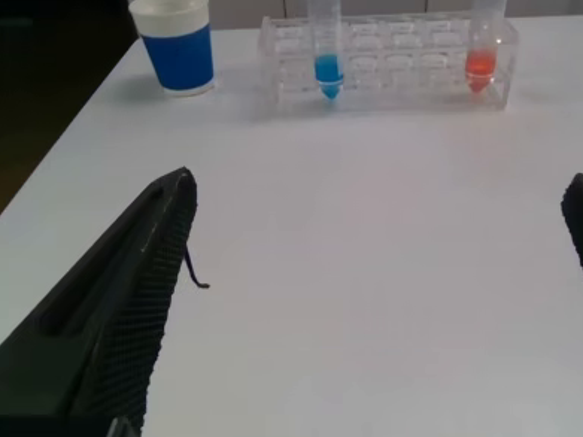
(1) Do you think pixel <400, 249> or pixel <210, 81> is closer to the camera?
Solution: pixel <400, 249>
(2) Say which is more distant from the camera: pixel <510, 109> or pixel <477, 215>.
Solution: pixel <510, 109>
(3) Which one is more in the foreground, pixel <145, 24> or pixel <376, 246>?
Solution: pixel <376, 246>
